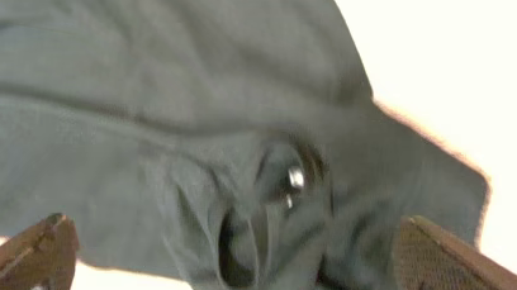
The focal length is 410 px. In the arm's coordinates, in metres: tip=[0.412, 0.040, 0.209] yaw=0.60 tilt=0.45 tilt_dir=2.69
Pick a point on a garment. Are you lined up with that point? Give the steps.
Garment: pixel (113, 86)
Spot straight below the gripper: (305, 120)
Error right in the image ≈ -0.165 m
Error up in the image ≈ 0.023 m
Image right, in the arm's axes = (cos(yaw), sin(yaw)) = (cos(0.60), sin(0.60)) = (0.825, 0.565)
Image up, in the arm's axes = (-sin(yaw), cos(yaw)) = (-0.565, 0.825)
Move = error right * image right + error up * image up = -0.165 * (0.825, 0.565) + 0.023 * (-0.565, 0.825) = (-0.149, -0.074) m
New position = tip + move = (0.412, 0.040) + (-0.149, -0.074) = (0.263, -0.034) m
Length of the move = sqrt((-0.149)^2 + (-0.074)^2) = 0.166 m
Lined up (within 0.02 m)? 0.166 >= 0.02, so no
